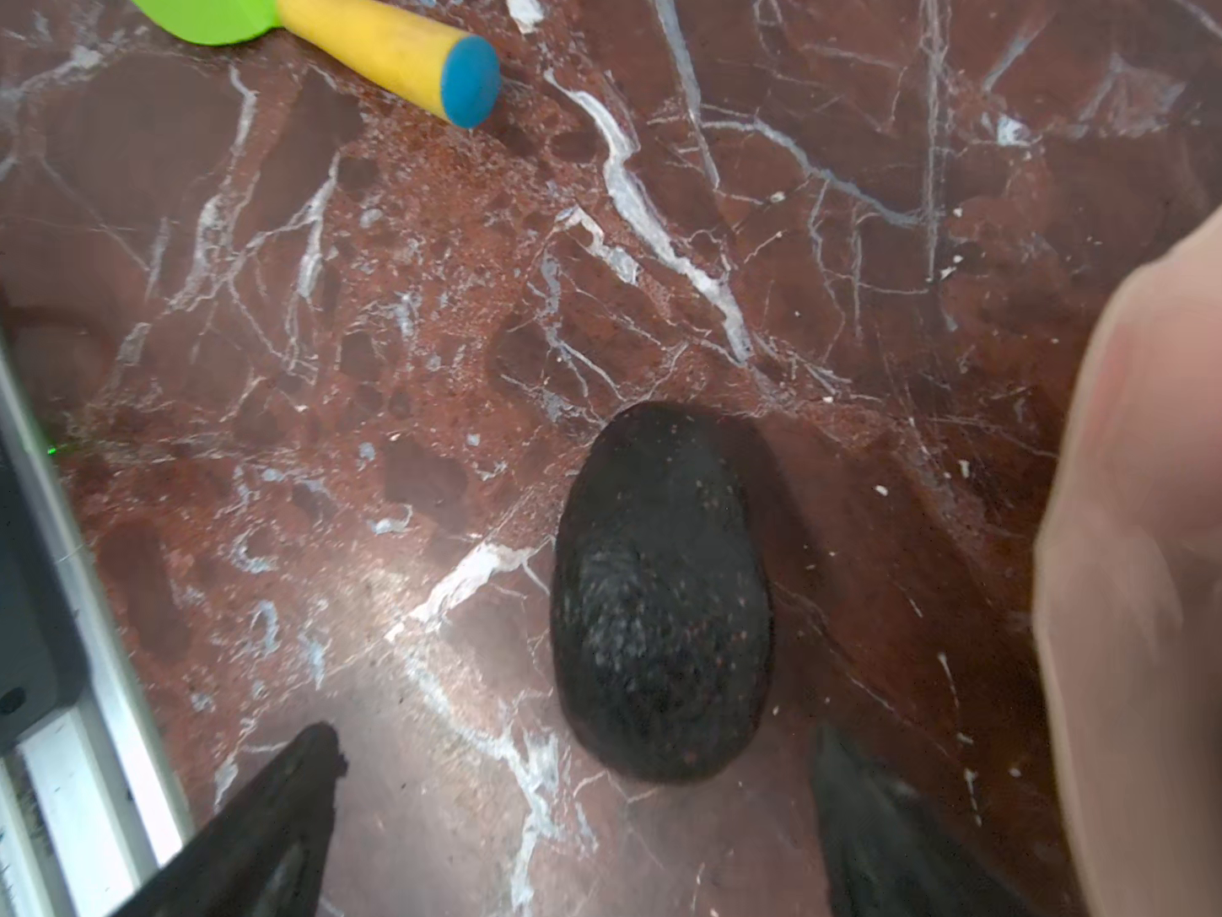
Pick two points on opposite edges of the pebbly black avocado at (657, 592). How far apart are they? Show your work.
Actual size ≈ 4.9 cm
Endpoints: (552, 592), (767, 592)
Size in pixels = 767 - 552 = 215 px
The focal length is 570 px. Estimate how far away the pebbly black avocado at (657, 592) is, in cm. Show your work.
Depth = focal length × actual size / size in pixels = 570 × 4.9 / 215 = 13.0 cm
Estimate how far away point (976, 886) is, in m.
0.061
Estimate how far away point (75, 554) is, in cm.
20.4
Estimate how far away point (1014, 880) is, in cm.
15.8
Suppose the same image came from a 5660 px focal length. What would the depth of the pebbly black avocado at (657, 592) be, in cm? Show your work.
Depth = focal length × actual size / size in pixels = 5660 × 4.9 / 215 = 129.0 cm
